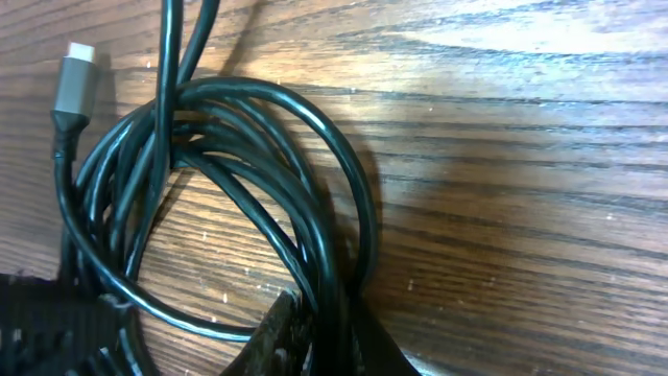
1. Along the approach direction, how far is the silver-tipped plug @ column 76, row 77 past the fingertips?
Around 5.4 centimetres.
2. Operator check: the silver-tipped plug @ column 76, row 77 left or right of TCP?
Left.
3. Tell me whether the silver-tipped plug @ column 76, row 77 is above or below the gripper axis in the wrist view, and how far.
5.7 centimetres up.
